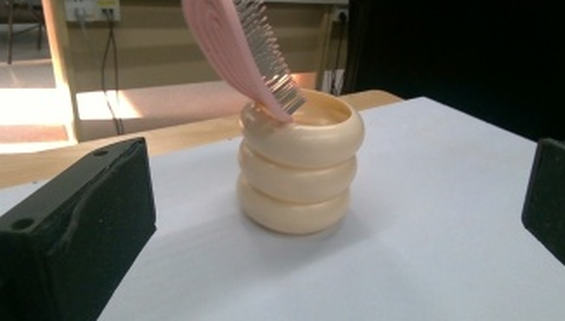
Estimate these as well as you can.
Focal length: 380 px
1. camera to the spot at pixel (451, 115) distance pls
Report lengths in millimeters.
~598 mm
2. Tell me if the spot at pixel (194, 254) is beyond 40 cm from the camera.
no
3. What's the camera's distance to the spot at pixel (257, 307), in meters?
~0.253 m
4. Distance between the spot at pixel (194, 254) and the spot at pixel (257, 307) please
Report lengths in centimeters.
~6.7 cm
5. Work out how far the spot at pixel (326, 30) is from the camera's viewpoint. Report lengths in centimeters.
~188.4 cm
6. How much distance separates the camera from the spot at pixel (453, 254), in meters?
~0.314 m
